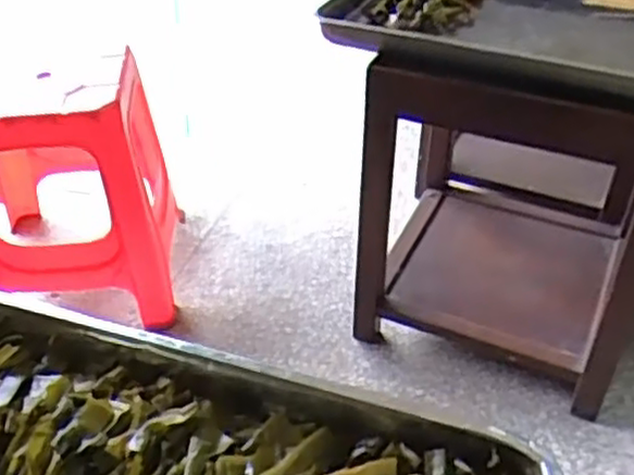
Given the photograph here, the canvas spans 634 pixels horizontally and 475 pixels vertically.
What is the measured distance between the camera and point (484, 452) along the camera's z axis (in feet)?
1.715

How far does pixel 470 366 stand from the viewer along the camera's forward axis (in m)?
1.287

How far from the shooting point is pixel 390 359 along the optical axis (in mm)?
1315

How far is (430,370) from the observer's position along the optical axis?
51.39 inches

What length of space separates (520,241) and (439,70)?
1.677ft

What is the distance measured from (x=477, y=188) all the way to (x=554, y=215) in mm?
145

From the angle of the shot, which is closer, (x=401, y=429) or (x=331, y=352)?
(x=401, y=429)

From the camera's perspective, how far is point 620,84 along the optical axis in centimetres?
88.2

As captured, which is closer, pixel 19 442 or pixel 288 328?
pixel 19 442

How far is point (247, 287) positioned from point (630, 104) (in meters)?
0.770

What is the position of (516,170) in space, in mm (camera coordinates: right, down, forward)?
(345, -119, 1397)

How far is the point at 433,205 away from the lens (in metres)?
1.429

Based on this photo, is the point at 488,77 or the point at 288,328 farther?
the point at 288,328

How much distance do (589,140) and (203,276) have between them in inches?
30.49

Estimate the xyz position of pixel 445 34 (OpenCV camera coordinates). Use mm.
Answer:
(160, -256, 989)

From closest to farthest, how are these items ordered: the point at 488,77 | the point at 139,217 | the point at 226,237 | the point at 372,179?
the point at 488,77 → the point at 372,179 → the point at 139,217 → the point at 226,237

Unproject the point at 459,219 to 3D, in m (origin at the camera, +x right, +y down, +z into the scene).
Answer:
(0.253, -0.034, 1.426)

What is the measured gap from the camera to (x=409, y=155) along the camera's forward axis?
163.4 centimetres

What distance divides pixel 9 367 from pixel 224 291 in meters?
0.841

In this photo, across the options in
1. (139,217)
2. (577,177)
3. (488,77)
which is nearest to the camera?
(488,77)

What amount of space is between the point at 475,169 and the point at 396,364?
1.310 ft

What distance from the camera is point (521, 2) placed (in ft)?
3.583

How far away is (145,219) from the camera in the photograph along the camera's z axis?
127.3cm
